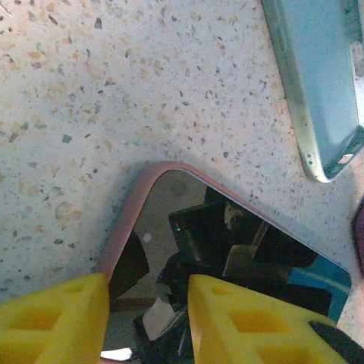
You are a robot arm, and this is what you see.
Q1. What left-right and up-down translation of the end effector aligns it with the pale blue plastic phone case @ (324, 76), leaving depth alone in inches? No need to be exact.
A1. Right 4 in, up 2 in

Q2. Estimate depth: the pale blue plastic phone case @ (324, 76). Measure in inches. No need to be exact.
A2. Approx. 7 in

